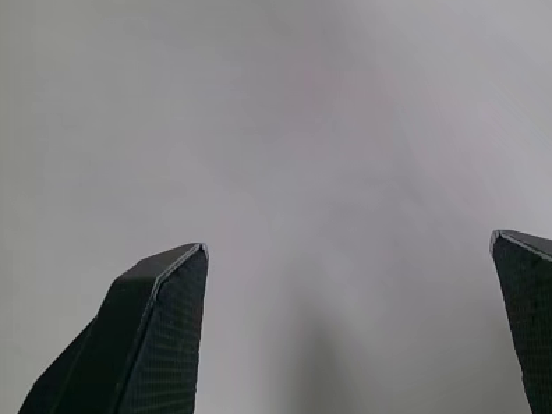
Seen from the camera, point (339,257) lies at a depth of 18 centimeters.
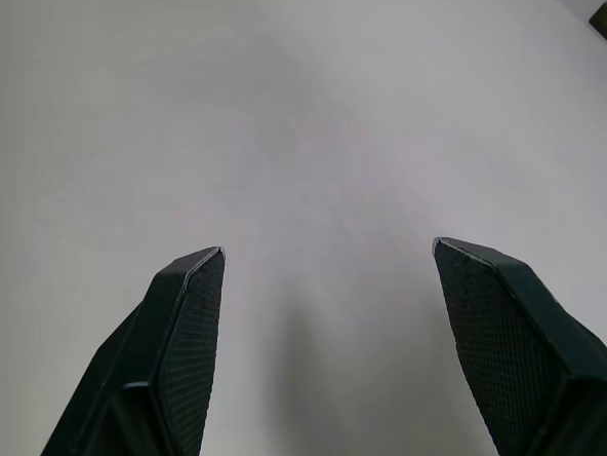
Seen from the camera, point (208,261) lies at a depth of 9 centimeters.
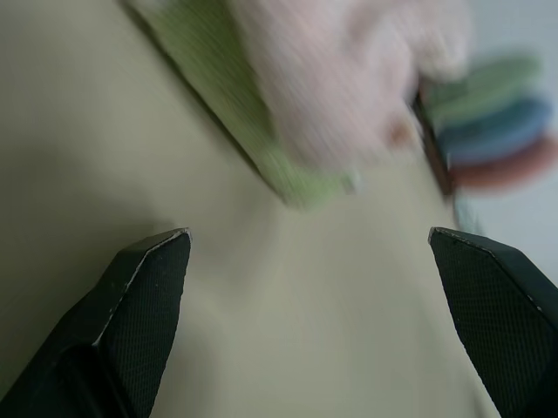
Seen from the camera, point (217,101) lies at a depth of 13 centimeters.
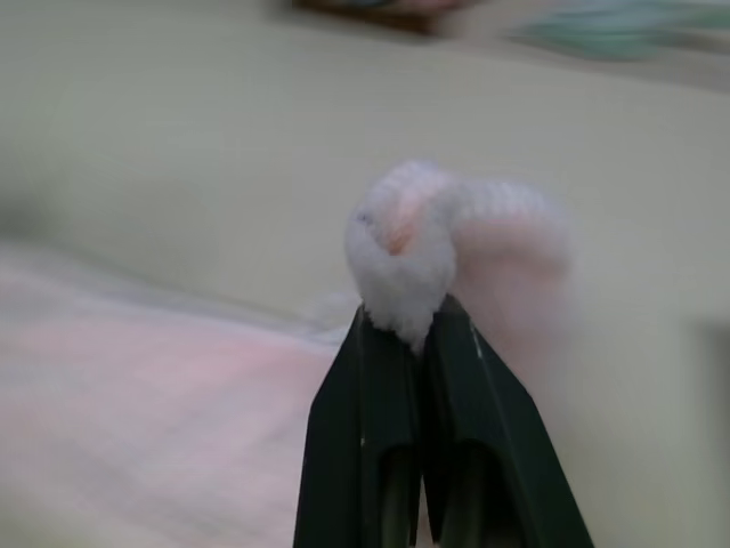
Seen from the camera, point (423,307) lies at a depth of 7 centimeters.
